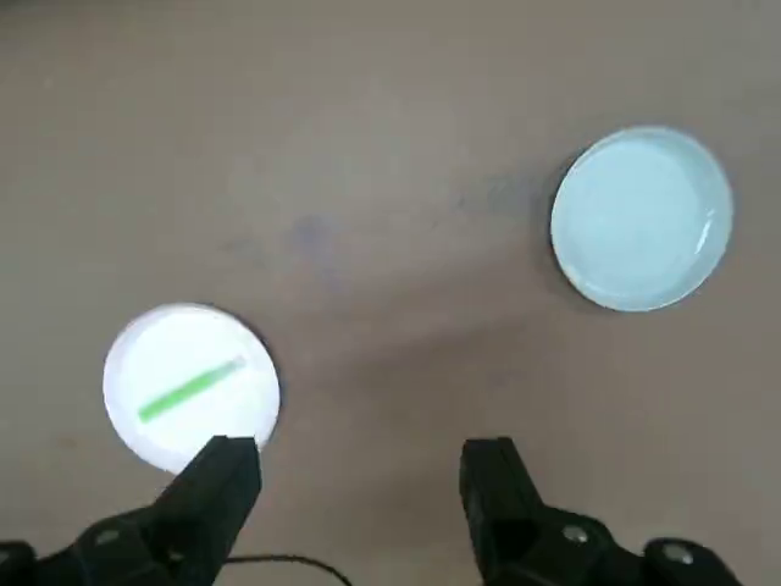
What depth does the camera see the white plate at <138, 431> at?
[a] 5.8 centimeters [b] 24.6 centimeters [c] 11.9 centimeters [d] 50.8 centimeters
[d] 50.8 centimeters
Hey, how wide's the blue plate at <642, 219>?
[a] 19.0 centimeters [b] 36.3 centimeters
[a] 19.0 centimeters
